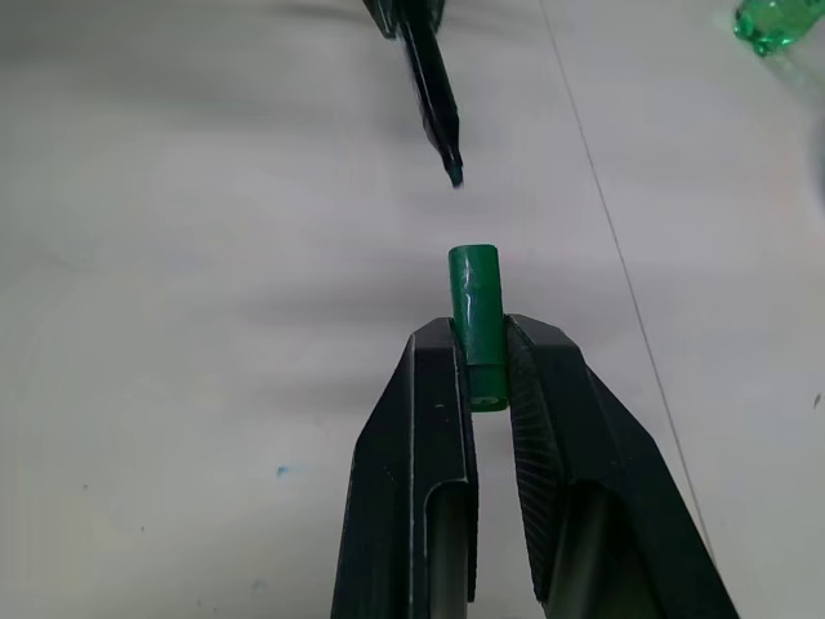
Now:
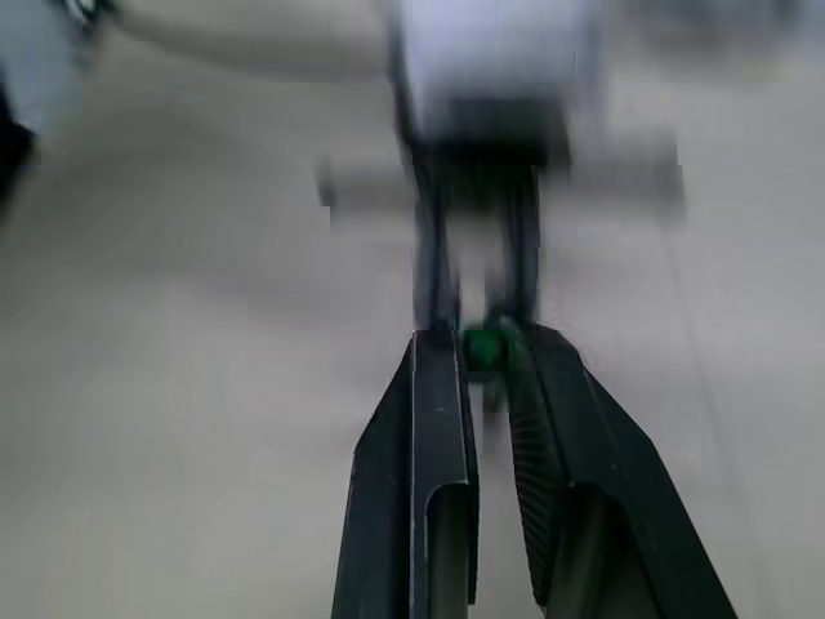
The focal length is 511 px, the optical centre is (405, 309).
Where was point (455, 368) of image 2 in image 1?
on the gripper
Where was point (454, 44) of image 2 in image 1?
out of view
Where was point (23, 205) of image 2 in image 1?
out of view
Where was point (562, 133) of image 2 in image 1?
out of view
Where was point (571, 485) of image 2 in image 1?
on the gripper
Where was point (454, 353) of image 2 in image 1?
on the gripper
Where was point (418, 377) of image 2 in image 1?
on the gripper
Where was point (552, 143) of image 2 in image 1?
out of view
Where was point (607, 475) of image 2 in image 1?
on the gripper
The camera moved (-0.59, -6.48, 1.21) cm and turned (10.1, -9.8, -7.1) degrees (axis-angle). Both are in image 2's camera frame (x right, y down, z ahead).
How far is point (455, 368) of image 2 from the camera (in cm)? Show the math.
Match in image 1: it moves with the camera, so can't triangulate
Estimated depth ~ 7.7 cm
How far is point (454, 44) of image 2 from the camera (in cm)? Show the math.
Match in image 1: out of view, so can't triangulate
Estimated depth ~ 10.3 cm
